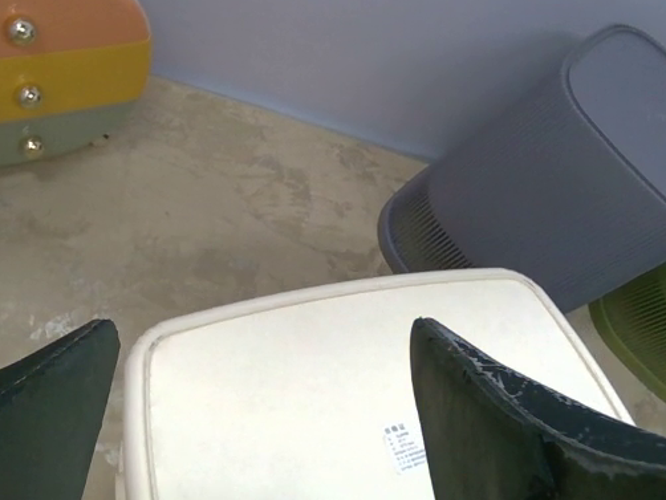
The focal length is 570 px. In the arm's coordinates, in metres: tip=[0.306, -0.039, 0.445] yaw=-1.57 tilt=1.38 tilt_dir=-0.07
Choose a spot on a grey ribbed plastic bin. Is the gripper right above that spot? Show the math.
Grey ribbed plastic bin: at (589, 183)
Where the gripper would land: (116, 492)
Offset right in the picture ≈ 0.336 m
Offset up in the picture ≈ 0.232 m
Picture right, in the arm's axes = (cos(yaw), sin(yaw)) = (cos(-1.57), sin(-1.57)) = (0.001, -1.000)
Picture up, in the arm's axes = (-sin(yaw), cos(yaw)) = (1.000, 0.001)
Move = offset right · picture right + offset up · picture up = 0.336 · (0.001, -1.000) + 0.232 · (1.000, 0.001) = (0.232, -0.336) m
New position = tip + move = (0.306, -0.039) + (0.232, -0.336) = (0.538, -0.375) m
Distance to move = √(0.232² + (-0.336)²) = 0.408 m
Lined up (within 0.02 m)? 0.408 ≥ 0.02, so no
